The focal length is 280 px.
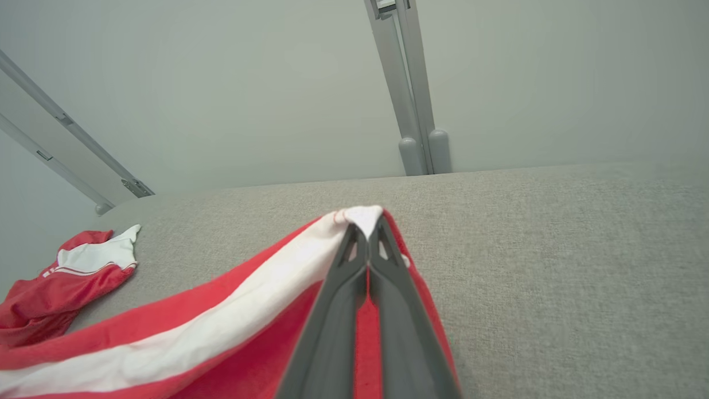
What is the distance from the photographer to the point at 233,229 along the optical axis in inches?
12.65

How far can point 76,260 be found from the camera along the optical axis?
1.110ft

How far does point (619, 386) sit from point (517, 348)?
0.167ft

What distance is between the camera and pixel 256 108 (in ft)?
1.921

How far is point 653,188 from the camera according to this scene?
211 millimetres

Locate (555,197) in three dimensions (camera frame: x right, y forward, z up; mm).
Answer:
(167, 231, 1)

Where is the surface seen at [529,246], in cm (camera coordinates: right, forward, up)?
(13.0, 20.6, -3.5)

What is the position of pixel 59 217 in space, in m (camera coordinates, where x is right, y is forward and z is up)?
(-0.762, 0.705, -0.046)

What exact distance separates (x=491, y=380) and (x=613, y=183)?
190 mm

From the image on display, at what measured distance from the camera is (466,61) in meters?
0.433

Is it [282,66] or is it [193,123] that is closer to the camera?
[282,66]

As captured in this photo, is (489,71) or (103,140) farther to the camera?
(103,140)

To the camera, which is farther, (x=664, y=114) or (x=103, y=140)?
(x=103, y=140)

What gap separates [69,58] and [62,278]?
0.559m

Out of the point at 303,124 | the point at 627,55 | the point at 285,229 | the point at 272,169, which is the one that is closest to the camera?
the point at 285,229

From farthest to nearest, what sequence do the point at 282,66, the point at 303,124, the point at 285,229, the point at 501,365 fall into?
the point at 303,124 > the point at 282,66 > the point at 285,229 > the point at 501,365

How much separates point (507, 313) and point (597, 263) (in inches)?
2.82

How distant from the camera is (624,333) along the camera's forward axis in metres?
0.154

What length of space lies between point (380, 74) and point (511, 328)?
0.429 metres

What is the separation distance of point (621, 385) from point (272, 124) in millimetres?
621

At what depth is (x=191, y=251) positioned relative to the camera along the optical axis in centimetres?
31.9

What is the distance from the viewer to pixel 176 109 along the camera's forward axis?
630 mm

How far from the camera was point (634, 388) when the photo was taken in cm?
13.7
